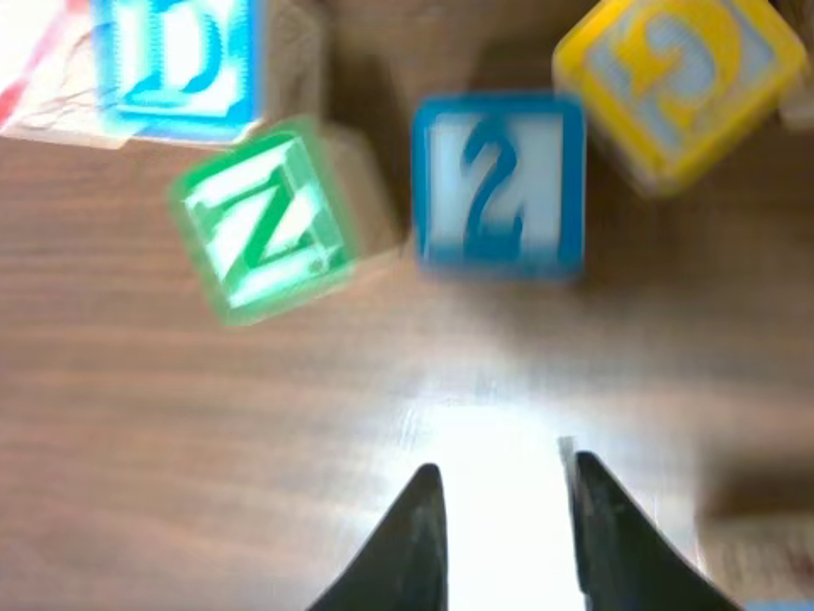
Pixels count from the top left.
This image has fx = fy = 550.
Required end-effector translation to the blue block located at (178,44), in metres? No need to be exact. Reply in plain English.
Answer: Should be 0.06 m to the left, 0.07 m up and 0.04 m forward.
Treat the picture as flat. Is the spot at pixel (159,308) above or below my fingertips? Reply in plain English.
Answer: In the picture, the spot at pixel (159,308) is above the fingertips.
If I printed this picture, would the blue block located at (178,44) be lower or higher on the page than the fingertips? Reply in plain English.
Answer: In the picture, the blue block located at (178,44) appears higher than the fingertips.
